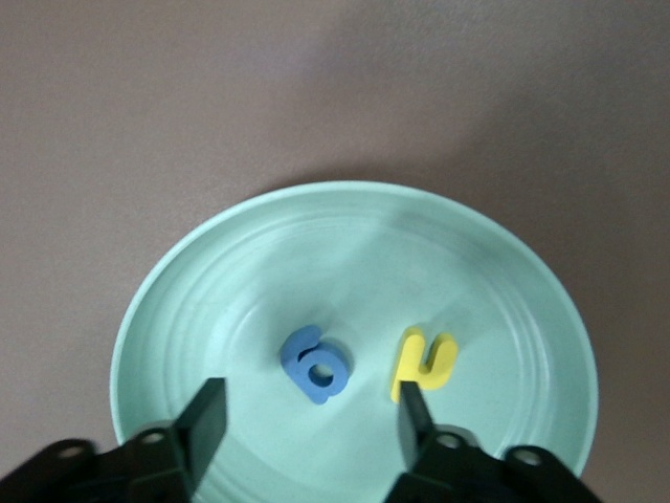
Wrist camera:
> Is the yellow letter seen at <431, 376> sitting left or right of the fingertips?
Hmm, right.
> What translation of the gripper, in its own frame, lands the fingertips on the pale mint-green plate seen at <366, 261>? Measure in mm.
Go 22 mm right, 59 mm up and 12 mm forward.
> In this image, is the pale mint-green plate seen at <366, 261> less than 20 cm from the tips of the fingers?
Yes.
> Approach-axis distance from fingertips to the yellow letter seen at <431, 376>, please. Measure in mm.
About 11 mm, forward only.
